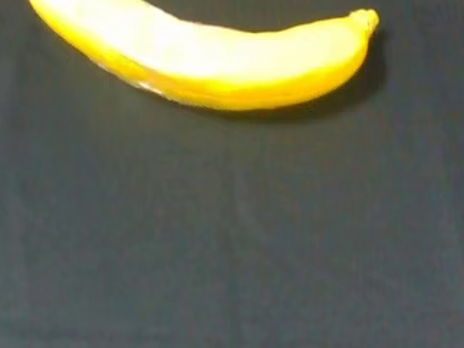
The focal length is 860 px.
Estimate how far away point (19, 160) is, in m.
0.448
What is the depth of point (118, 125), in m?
0.449
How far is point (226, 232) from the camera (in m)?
0.413
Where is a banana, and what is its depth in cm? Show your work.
Location: (194, 45)
Edge pixels: (37, 15), (357, 71)
Span in the image = √((357 - 37)² + (71 - 15)²) = 325 px
True span ≈ 17.2 cm
Distance from the camera = focal length · true span / span in the image = 860 · 17.2 / 325 = 45.5 cm
